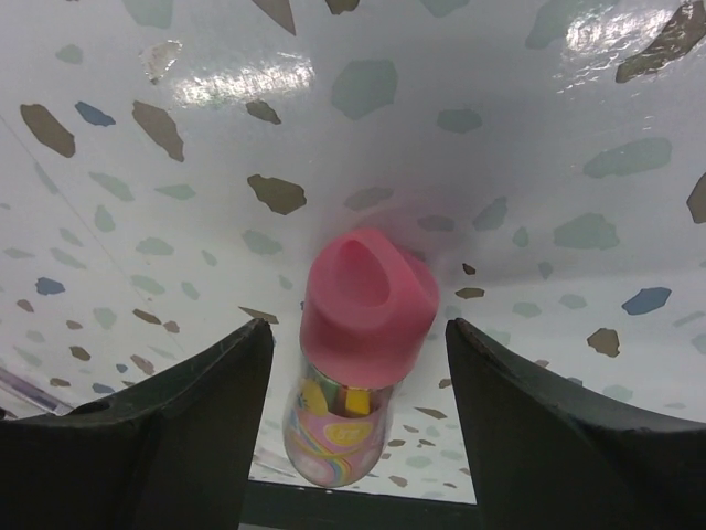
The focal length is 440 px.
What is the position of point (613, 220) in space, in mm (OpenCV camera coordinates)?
(76, -16, 131)

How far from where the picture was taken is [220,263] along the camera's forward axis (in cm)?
17.4

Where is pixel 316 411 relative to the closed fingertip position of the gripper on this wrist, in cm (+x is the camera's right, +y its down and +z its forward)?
(-1.6, 3.4, 1.2)

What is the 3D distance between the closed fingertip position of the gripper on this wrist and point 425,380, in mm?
77

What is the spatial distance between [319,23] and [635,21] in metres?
0.072

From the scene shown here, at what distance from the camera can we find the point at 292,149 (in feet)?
0.432

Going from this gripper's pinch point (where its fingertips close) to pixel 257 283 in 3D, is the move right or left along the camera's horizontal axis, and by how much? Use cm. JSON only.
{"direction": "left", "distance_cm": 4.1}

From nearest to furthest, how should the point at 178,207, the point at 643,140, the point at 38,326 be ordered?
1. the point at 643,140
2. the point at 178,207
3. the point at 38,326

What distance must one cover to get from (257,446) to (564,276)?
0.804ft

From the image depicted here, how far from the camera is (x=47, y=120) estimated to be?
139mm

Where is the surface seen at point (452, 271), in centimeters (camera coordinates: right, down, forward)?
(3.3, 0.0, 15.6)

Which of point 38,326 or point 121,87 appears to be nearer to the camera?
point 121,87

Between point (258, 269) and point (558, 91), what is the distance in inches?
4.72

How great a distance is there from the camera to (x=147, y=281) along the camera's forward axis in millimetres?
191

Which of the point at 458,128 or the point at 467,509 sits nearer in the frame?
the point at 458,128

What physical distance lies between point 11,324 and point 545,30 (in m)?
0.289

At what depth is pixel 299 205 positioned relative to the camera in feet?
0.481

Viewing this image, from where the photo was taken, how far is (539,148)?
0.119 metres

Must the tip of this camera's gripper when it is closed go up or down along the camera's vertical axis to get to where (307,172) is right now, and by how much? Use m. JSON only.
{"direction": "up", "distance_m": 0.049}

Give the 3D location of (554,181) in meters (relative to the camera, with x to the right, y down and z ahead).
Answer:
(0.056, -0.026, 0.125)

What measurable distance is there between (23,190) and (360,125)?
13.5 centimetres

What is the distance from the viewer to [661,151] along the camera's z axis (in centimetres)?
11.4

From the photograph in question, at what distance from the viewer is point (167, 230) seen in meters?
0.166

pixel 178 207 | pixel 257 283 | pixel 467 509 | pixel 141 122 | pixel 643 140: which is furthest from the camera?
pixel 467 509

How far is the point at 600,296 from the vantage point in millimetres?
154

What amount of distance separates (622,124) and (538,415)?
8.2 centimetres

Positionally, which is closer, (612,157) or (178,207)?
(612,157)
